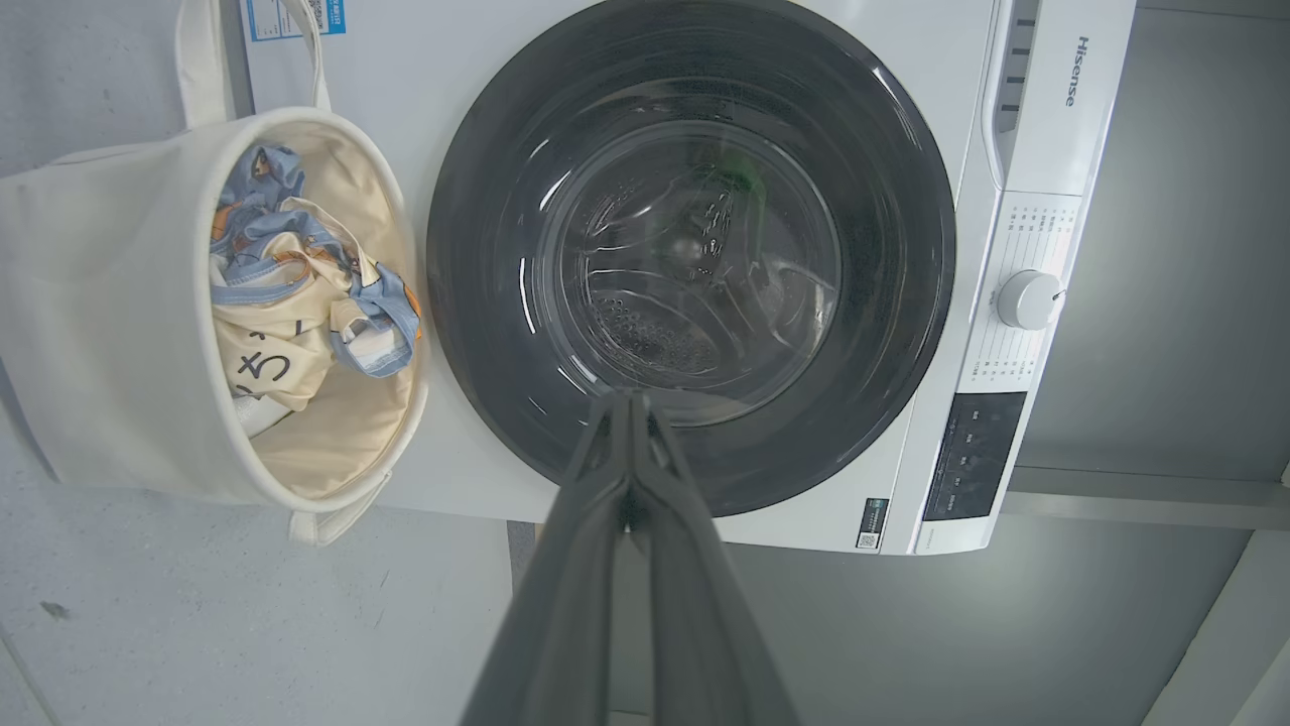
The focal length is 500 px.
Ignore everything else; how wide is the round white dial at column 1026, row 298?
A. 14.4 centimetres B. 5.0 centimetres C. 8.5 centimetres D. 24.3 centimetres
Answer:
B
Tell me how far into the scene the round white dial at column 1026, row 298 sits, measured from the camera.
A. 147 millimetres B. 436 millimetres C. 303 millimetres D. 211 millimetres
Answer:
B
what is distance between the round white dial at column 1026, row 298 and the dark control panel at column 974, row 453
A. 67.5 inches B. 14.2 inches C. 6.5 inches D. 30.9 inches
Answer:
C
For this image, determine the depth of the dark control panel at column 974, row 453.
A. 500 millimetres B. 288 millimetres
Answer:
A
